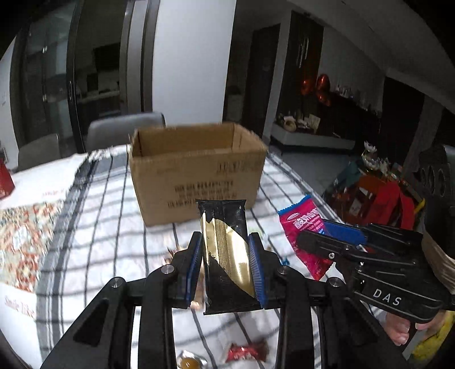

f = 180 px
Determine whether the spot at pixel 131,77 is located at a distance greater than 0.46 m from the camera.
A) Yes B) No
A

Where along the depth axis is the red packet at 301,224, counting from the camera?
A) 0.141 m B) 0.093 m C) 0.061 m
A

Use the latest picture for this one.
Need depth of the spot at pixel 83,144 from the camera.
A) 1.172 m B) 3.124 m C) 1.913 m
A

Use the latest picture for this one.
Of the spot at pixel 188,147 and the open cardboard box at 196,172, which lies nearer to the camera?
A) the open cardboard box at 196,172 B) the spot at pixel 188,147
A

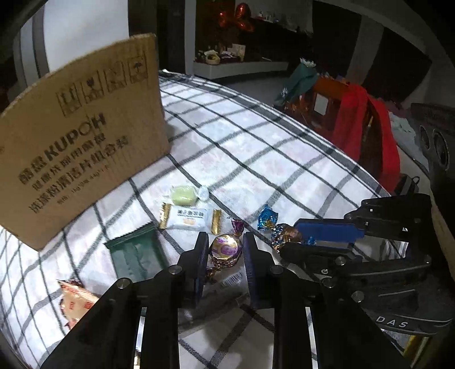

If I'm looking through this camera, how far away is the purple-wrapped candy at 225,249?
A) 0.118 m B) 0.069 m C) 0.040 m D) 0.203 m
A

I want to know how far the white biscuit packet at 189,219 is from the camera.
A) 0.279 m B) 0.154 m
B

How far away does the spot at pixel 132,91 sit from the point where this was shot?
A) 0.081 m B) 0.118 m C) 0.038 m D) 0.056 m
B

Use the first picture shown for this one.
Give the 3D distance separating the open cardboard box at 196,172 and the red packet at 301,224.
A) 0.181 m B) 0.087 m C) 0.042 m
A

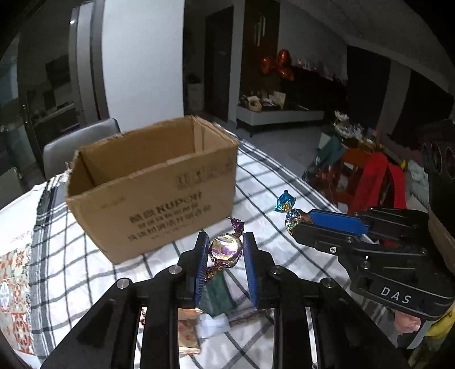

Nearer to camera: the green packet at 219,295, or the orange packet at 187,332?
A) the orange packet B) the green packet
A

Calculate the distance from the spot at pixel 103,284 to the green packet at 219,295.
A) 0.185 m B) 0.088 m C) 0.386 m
A

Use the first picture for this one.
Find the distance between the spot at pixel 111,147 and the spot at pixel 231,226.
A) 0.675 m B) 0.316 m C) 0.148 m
A

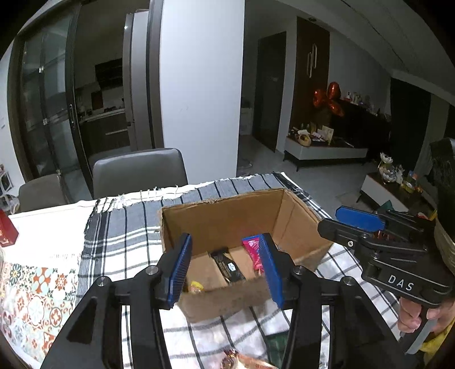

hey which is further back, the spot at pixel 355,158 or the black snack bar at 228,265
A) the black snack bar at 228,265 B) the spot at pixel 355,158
B

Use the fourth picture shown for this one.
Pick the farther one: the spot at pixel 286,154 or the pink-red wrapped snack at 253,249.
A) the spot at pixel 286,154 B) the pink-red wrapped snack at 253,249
A

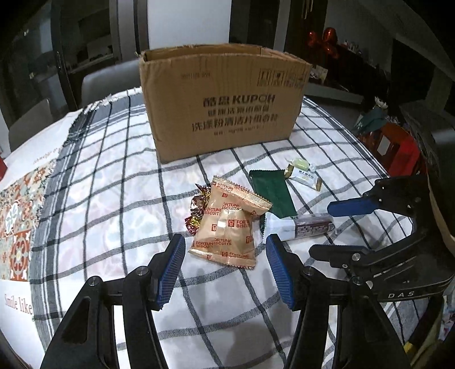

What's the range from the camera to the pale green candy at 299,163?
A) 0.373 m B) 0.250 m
B

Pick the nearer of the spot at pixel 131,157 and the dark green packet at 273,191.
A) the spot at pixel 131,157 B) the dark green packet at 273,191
B

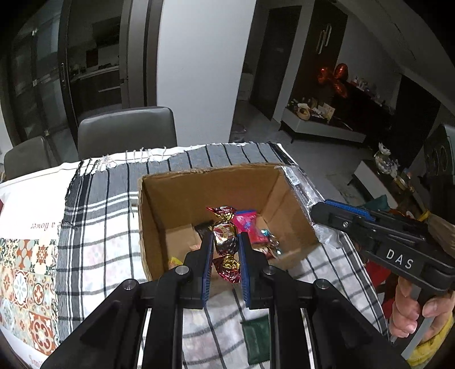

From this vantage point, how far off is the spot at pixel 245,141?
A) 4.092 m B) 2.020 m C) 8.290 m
B

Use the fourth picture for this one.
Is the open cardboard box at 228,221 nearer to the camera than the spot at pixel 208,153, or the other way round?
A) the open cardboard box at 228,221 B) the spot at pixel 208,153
A

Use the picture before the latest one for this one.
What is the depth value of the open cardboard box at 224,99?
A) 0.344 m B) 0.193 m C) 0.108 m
B

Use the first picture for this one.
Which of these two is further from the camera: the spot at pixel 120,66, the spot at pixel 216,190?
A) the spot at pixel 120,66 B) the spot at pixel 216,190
A

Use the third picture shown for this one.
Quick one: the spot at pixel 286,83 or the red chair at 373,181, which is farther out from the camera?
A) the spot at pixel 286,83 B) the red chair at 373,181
A

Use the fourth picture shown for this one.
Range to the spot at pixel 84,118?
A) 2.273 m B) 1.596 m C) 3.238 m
A

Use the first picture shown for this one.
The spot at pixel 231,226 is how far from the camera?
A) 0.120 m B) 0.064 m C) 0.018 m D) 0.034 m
A

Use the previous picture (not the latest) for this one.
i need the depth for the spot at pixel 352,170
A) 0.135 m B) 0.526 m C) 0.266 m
C

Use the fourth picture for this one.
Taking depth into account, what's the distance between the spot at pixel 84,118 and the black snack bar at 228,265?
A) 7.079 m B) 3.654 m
B

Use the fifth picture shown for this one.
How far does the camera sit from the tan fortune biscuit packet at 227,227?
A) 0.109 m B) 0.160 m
B

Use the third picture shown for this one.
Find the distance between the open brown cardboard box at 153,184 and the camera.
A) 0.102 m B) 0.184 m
B

